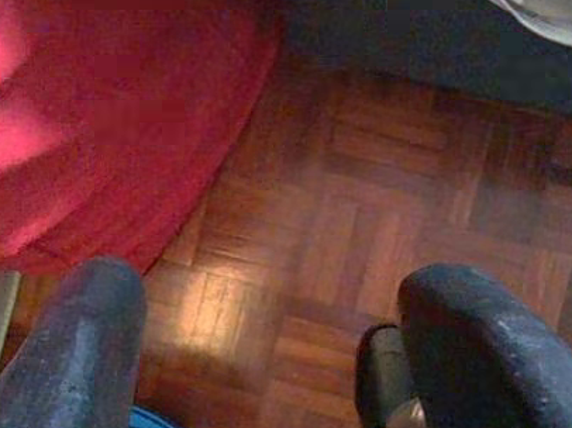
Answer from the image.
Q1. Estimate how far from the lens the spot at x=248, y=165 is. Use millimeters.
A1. 690

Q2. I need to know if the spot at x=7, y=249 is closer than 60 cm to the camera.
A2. Yes.

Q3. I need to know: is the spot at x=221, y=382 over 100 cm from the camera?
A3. No.

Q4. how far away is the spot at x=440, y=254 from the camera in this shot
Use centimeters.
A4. 67.6

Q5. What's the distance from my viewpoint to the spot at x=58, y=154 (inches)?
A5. 15.0

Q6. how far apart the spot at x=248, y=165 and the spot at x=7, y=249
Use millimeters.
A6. 350

